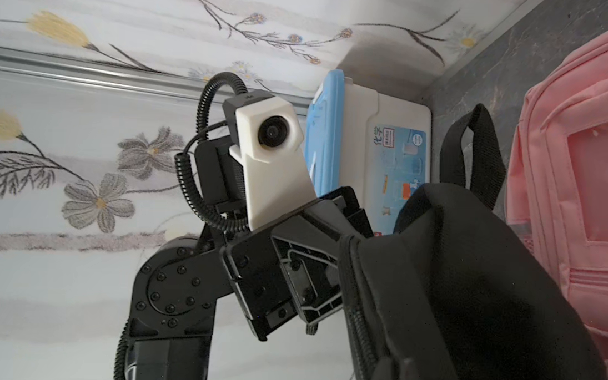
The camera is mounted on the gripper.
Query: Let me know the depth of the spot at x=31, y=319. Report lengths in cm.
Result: 73.1
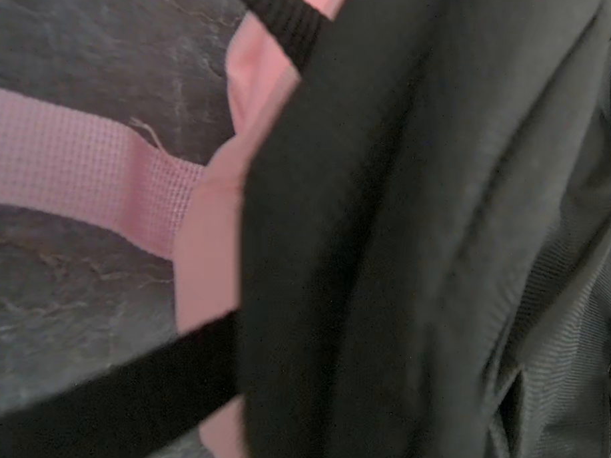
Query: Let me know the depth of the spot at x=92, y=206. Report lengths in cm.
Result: 13.1
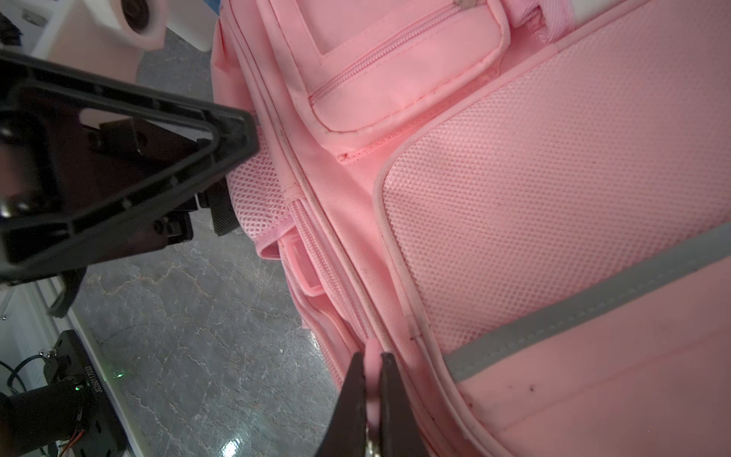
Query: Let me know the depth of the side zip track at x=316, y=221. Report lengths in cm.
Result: 12.7
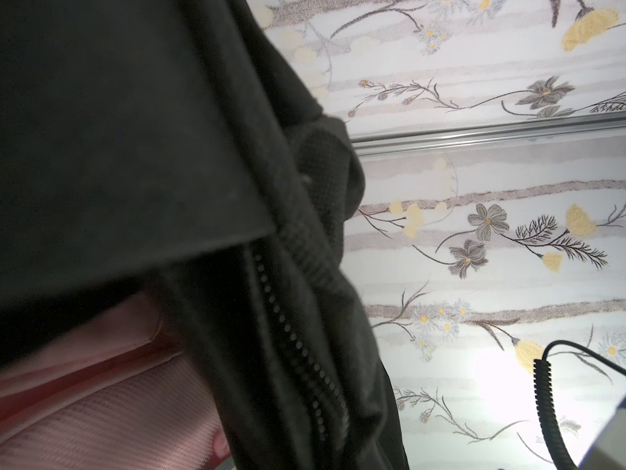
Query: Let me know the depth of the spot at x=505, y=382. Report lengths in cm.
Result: 61.2
